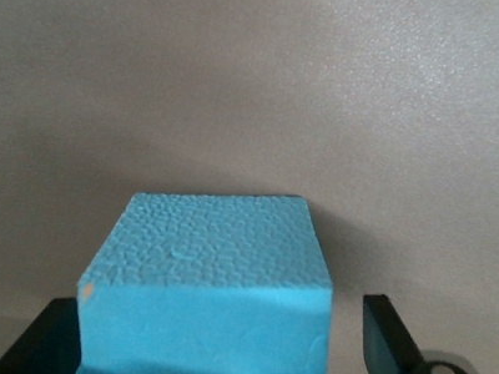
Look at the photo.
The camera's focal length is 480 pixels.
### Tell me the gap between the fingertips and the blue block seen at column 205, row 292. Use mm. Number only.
60

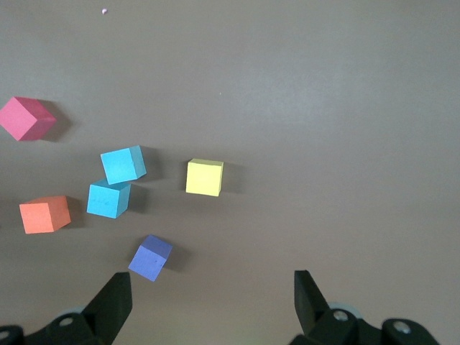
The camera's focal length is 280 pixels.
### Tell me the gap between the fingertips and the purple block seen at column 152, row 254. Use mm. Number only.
435

